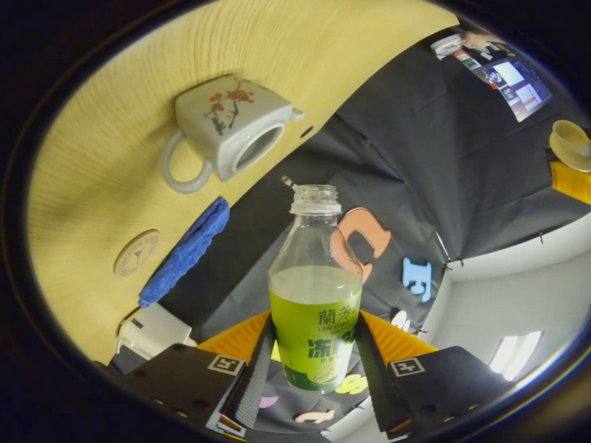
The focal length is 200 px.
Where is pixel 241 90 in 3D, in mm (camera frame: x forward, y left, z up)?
(102, 39, 98)

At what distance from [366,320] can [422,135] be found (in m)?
0.931

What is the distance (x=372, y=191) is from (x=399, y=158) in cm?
26.7

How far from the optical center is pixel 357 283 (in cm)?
10.8

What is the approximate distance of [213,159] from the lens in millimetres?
105

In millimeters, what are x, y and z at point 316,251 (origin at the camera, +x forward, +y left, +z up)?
(111, -12, -19)

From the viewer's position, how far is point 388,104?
0.650 m

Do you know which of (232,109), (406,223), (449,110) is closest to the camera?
(232,109)

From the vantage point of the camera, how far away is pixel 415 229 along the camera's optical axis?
104.5 cm

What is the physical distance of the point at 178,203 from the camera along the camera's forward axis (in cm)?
25.8

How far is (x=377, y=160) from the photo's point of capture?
979mm

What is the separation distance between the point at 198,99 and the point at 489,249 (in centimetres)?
188.8

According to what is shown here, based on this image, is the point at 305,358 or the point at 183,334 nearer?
the point at 305,358

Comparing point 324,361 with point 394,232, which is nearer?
point 324,361

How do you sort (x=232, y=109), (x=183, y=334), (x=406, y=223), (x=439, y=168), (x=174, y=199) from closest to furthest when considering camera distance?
(x=232, y=109)
(x=174, y=199)
(x=183, y=334)
(x=439, y=168)
(x=406, y=223)

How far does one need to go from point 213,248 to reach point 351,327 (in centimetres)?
56.5

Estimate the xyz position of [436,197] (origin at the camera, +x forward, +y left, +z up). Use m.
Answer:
(0.949, -0.824, 0.172)

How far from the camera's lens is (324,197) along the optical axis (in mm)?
117

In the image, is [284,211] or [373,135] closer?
[284,211]

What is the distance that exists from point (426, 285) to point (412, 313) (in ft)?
0.809

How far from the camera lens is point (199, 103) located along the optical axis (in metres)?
0.094

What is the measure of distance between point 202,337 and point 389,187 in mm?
1160

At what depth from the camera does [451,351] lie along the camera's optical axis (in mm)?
52
